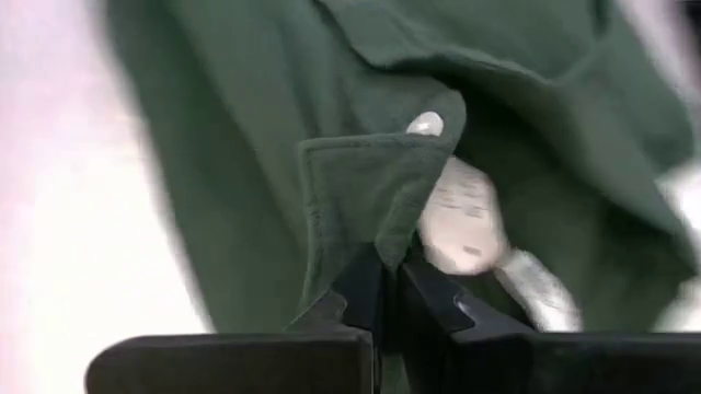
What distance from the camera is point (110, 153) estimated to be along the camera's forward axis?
0.625ft

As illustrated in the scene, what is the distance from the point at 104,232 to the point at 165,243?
0.03m

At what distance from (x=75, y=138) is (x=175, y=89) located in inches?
2.73

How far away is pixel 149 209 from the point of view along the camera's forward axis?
18.6cm

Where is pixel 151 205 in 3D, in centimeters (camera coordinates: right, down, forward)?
(-10.7, 0.3, 18.6)

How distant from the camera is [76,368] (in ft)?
0.57

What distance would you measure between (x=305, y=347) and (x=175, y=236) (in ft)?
0.56

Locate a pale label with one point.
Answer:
[461,212]

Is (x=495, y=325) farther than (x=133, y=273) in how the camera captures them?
No

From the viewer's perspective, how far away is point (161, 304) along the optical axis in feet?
0.58

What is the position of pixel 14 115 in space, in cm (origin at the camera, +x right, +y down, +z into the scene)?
(-18.7, -4.7, 19.4)

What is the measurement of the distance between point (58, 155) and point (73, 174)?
0.01 m

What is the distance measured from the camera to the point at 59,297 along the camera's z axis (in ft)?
0.58

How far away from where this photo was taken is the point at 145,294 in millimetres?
178

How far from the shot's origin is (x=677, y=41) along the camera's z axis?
0.20m

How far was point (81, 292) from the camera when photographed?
0.18 metres
